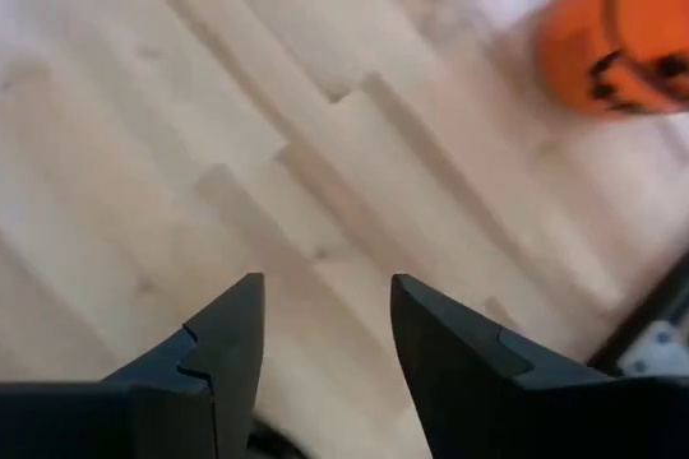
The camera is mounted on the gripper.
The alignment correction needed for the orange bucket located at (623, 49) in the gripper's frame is 0.177 meters to the right and 0.069 meters up.
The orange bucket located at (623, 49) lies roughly 0.252 meters from the fingertips.
